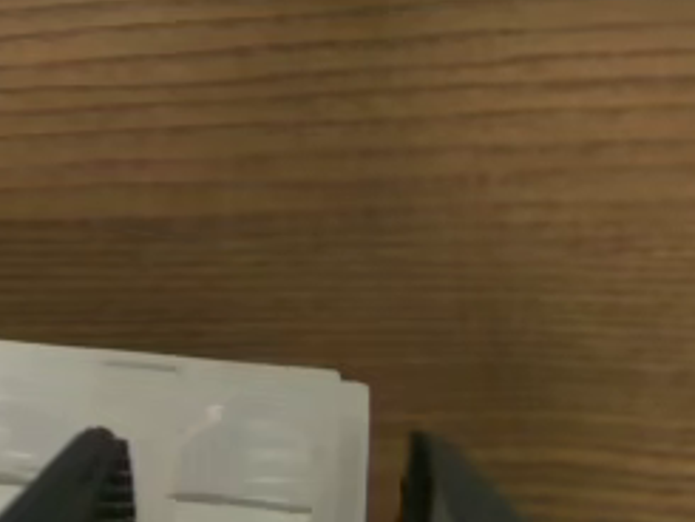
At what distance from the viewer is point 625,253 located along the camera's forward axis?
0.24 meters

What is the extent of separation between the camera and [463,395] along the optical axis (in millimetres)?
219

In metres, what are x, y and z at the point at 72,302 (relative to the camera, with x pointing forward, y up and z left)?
(0.216, -0.010, 0.066)

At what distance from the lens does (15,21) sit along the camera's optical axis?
24.6cm

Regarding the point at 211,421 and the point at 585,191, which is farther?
the point at 585,191

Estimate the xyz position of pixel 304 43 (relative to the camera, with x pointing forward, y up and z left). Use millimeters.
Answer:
(254, 60, 12)

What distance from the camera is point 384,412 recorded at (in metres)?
0.22

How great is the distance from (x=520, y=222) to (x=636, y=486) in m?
0.07

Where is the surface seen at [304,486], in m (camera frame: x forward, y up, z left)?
(0.112, -0.027, 0.005)

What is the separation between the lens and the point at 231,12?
0.26 m

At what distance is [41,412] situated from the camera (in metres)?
0.12

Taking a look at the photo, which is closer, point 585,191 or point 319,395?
point 319,395

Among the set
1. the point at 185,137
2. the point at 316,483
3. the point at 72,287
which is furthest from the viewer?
the point at 185,137

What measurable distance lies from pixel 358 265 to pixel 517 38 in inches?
3.37

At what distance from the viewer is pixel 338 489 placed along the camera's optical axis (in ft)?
0.37

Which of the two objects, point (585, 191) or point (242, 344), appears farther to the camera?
point (585, 191)

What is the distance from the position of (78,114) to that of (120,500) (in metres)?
0.16

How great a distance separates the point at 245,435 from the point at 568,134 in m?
0.17

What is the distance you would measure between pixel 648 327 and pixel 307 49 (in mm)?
114

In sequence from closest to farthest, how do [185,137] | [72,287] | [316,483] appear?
[316,483] → [72,287] → [185,137]

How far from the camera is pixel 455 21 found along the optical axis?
0.26 metres

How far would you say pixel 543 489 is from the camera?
21.3 centimetres
